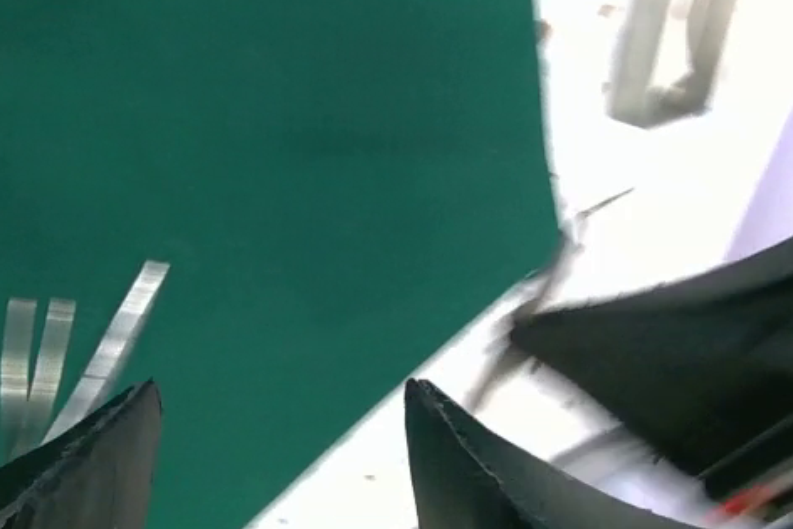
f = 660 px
claw tip to the green cloth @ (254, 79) distance - 15.5 cm
